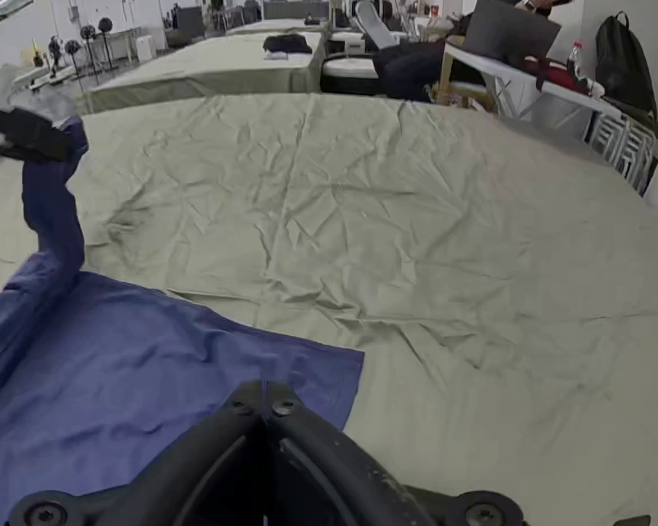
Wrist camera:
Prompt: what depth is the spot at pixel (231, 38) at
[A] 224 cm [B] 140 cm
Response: A

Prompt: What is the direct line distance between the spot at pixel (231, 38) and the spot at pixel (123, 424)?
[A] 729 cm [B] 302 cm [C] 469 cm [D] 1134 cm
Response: B

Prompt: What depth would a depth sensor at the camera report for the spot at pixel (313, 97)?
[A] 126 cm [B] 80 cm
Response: B

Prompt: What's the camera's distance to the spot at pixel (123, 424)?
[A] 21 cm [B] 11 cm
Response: A

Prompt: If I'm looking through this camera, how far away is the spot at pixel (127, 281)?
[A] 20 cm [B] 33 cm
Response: B

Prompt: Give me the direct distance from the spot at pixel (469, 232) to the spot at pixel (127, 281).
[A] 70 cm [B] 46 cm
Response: B

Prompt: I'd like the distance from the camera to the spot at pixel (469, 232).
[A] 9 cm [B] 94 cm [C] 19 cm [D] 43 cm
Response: D

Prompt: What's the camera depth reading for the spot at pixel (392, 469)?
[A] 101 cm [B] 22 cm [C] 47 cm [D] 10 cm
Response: B

